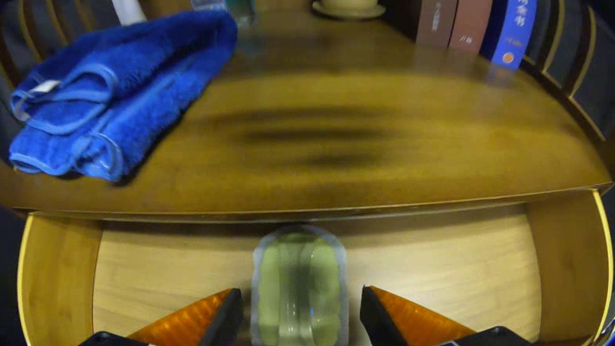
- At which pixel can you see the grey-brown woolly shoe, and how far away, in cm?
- This photo doesn't show any grey-brown woolly shoe.
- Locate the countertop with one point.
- (342, 136)
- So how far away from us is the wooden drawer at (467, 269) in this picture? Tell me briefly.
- Around 18.2 cm.
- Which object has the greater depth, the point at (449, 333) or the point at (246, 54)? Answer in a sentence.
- The point at (246, 54) is the farther one.
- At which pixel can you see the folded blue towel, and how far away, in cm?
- (123, 93), 11.2 cm
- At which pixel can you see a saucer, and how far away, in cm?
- (350, 14), 23.2 cm
